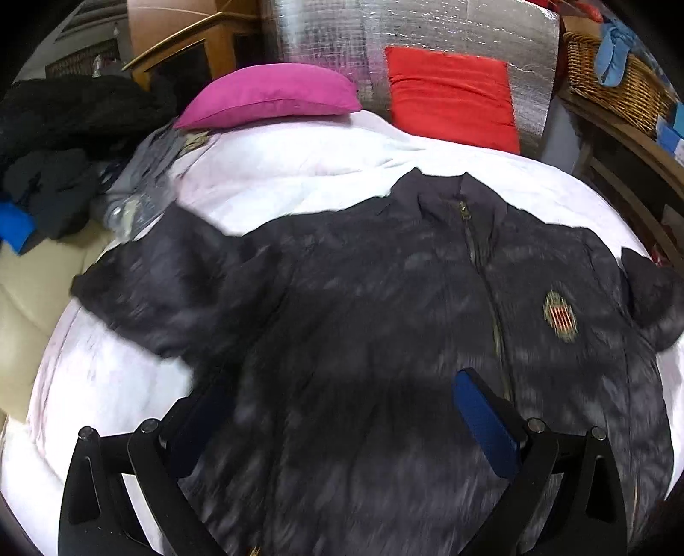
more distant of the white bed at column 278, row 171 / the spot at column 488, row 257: white bed at column 278, row 171
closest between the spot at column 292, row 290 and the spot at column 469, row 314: spot at column 469, row 314
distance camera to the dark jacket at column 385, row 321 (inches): 8.4
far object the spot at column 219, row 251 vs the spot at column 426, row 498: spot at column 219, row 251
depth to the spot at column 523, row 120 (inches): 23.5
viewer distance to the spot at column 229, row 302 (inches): 8.0
